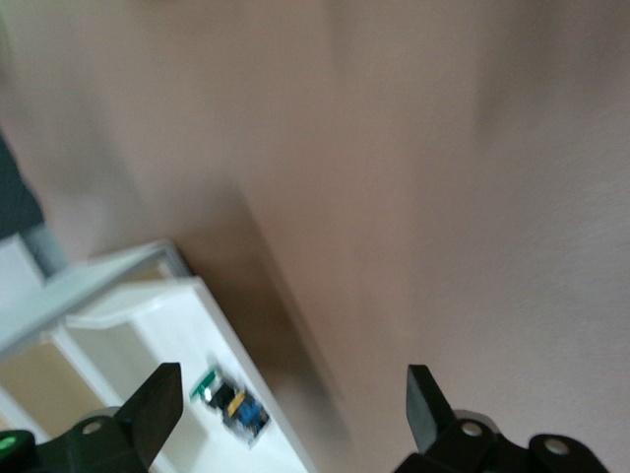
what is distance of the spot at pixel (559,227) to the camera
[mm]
Around 214 millimetres.

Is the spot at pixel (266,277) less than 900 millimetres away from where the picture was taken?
Yes.

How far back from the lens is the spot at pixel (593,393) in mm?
Around 254 millimetres.

